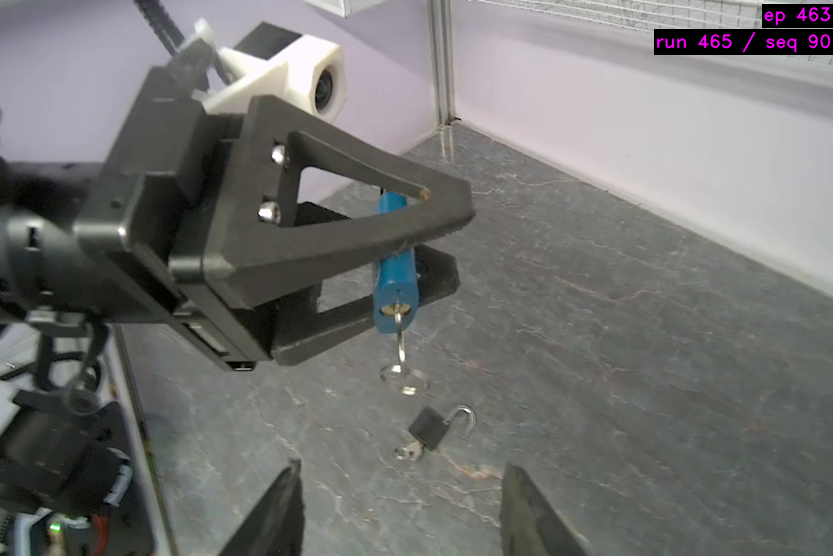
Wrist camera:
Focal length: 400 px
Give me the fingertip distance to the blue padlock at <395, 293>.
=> Something like 0.055 m.
